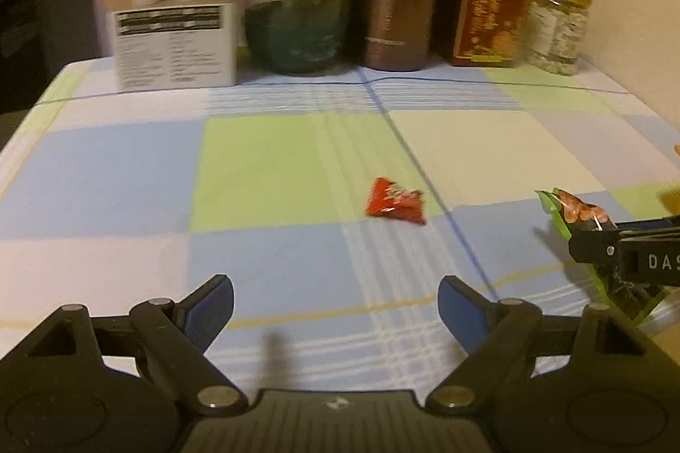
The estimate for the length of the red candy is 1.5 in.
